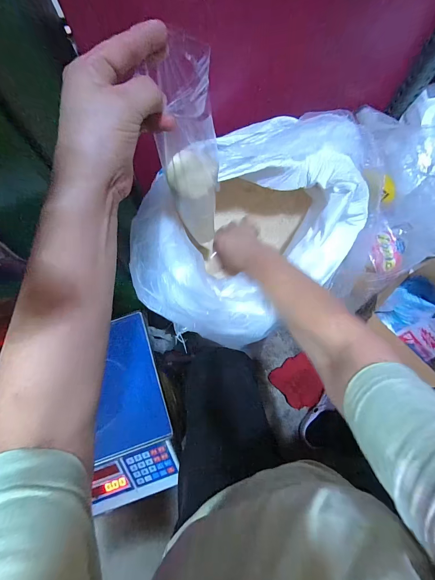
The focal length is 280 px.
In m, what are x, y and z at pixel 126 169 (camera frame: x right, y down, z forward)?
(-0.071, -0.094, 0.218)

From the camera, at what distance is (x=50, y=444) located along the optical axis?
0.212m

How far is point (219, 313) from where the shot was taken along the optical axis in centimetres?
39.4

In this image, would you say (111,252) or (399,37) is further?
(399,37)

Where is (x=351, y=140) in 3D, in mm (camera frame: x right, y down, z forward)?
(212, -237, 442)

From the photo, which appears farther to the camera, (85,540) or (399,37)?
(399,37)

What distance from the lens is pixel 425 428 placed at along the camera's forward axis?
0.193 m

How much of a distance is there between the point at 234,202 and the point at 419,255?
0.409m

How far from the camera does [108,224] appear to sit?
0.222m

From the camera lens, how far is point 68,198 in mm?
193

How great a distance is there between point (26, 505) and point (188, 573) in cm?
12.1

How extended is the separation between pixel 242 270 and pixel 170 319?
0.135 meters

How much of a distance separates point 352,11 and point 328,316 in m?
0.643

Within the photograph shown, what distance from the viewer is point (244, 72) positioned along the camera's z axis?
1.927 ft

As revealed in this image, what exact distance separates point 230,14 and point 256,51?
0.259ft

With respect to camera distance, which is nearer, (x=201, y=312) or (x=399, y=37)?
(x=201, y=312)

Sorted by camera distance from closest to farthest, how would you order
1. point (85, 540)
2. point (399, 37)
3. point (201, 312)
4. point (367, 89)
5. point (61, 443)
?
point (85, 540)
point (61, 443)
point (201, 312)
point (399, 37)
point (367, 89)

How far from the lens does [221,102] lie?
1.991 feet

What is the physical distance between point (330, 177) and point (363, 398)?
0.332 m

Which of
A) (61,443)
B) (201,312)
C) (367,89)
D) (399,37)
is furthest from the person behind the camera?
(367,89)

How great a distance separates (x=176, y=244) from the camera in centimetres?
40.5

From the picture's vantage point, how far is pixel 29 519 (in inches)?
6.75

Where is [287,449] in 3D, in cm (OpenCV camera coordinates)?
(21.0, 47.7, 83.6)
